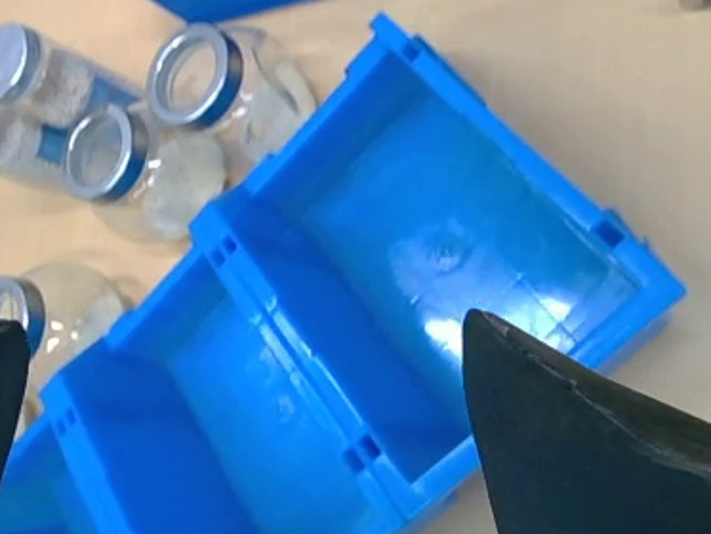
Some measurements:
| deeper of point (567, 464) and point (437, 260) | point (437, 260) |
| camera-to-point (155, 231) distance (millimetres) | 554 |
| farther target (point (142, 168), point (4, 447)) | point (142, 168) |
